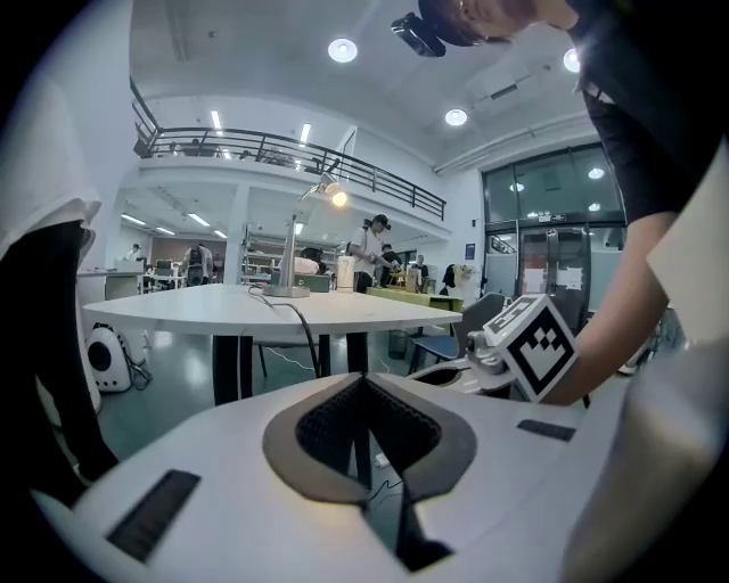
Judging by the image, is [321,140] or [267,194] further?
[321,140]

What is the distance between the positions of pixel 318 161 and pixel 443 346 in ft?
13.435

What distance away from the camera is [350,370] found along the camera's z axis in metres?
0.449

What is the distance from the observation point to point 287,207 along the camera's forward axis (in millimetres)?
3516

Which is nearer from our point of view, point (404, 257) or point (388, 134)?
point (388, 134)

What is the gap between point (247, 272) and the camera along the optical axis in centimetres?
298.7

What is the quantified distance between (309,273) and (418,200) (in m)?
4.794

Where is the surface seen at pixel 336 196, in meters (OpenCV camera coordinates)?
(-0.097, -0.337, 0.558)

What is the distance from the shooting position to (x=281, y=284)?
49.4 centimetres

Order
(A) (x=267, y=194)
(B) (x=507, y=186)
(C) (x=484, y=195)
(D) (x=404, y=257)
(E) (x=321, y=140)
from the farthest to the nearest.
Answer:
(D) (x=404, y=257), (E) (x=321, y=140), (C) (x=484, y=195), (B) (x=507, y=186), (A) (x=267, y=194)

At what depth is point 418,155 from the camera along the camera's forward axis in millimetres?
4297

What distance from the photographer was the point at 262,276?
295.6cm

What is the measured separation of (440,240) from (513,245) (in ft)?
7.086

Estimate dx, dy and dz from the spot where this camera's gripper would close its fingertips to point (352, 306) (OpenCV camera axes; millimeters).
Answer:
(-35, -18, 292)

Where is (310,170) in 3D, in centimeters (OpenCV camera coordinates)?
(-112.5, -255.1, 308.7)

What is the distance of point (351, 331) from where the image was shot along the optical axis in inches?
9.50

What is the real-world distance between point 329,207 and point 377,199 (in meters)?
1.063

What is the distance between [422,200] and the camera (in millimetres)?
4522

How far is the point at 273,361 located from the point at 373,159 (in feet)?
15.705

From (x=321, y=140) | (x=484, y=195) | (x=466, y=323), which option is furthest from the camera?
(x=321, y=140)

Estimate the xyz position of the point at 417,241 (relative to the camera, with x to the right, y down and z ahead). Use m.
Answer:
(1.844, -1.730, 5.704)

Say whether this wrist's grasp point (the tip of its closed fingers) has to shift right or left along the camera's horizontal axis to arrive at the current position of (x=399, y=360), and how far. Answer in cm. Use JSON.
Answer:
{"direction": "right", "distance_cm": 38.2}

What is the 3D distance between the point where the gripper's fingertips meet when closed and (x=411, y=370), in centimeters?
138.4

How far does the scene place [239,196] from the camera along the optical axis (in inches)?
94.13

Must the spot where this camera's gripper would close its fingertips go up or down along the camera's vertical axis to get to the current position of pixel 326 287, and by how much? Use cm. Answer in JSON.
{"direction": "up", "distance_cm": 7.2}

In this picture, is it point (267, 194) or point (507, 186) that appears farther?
point (507, 186)

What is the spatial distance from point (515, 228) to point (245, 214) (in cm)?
593.5
